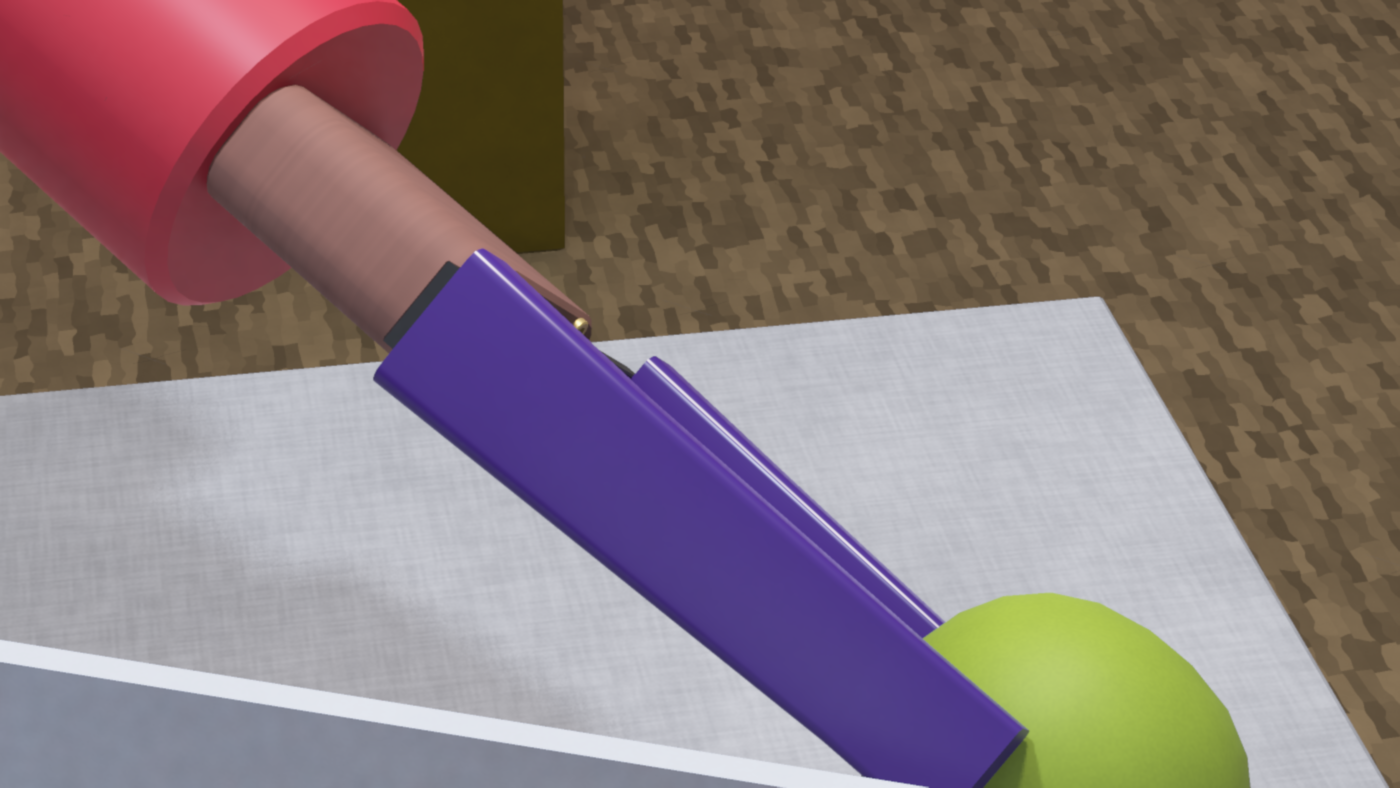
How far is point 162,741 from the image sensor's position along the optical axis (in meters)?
0.51

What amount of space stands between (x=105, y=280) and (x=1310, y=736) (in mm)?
1654

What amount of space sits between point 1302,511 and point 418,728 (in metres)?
1.65

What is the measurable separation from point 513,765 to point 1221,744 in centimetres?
12.3

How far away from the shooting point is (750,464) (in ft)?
2.06

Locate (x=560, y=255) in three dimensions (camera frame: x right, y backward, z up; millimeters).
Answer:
(-103, -2353, 102)

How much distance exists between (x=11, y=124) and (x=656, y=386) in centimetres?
13.5

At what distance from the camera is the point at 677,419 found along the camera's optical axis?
63.2 cm

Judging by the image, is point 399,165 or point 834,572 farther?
point 399,165

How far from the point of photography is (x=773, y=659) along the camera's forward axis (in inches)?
20.58

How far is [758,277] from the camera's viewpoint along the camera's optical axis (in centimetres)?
233.1

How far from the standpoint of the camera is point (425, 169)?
2.30 m

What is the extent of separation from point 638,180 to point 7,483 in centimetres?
161.4

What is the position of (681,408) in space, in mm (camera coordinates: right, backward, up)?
(-4, -632, -3)

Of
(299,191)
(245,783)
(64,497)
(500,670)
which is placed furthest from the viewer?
(64,497)

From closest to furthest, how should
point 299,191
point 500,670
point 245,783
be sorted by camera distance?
point 245,783 → point 299,191 → point 500,670

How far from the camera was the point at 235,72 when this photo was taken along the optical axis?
0.58 m

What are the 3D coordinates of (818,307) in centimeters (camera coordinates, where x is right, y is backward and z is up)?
(8.6, -229.6, 6.2)

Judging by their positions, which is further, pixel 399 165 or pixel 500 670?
pixel 500 670

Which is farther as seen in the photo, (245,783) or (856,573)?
(856,573)

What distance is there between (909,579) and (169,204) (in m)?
0.29

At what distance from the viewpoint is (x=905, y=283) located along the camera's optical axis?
2327mm

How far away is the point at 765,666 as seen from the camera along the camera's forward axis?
52.3 cm
